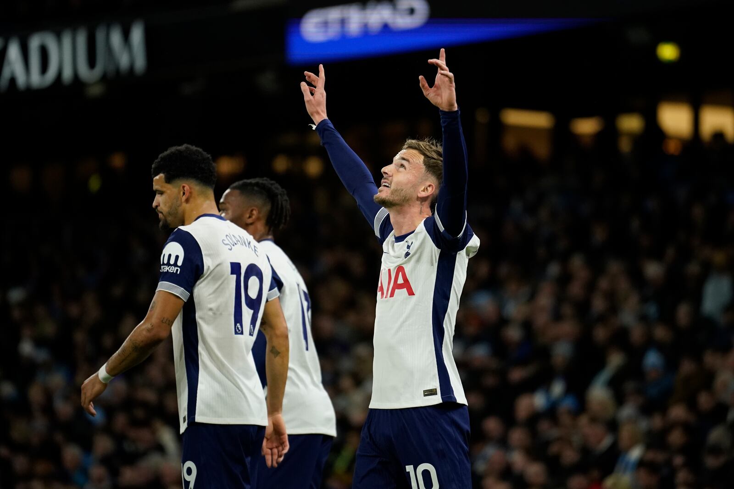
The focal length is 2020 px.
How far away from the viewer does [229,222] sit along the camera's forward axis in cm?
1149

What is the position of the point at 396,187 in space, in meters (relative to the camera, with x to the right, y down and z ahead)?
(0.16, -0.30, 10.77)

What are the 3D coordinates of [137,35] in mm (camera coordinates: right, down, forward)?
(-3453, -3155, 30453)

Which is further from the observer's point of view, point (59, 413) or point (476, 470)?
point (59, 413)

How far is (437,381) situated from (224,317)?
4.74ft

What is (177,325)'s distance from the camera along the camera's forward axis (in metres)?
11.0

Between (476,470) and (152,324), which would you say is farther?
(476,470)

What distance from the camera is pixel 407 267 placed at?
10453 mm

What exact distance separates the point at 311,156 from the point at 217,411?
3495cm

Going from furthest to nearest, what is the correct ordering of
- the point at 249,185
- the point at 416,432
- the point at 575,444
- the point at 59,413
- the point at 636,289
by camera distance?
the point at 59,413 > the point at 636,289 > the point at 575,444 > the point at 249,185 > the point at 416,432

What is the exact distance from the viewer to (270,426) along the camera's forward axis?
11.8 m

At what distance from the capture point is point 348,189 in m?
12.3

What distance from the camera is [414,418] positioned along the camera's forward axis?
32.7 ft

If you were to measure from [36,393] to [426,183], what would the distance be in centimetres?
2226

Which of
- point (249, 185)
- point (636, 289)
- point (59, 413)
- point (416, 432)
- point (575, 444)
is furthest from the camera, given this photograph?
point (59, 413)

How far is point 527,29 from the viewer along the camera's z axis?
26.7 metres

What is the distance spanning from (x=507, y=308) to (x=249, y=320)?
1646 cm

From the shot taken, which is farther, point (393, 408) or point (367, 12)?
point (367, 12)

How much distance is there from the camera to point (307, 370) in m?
13.4

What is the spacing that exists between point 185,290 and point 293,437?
272cm

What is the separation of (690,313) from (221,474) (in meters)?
13.1

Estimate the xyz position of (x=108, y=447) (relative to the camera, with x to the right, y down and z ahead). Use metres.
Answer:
(-3.54, 2.79, 27.75)

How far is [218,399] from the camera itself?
10.7 m
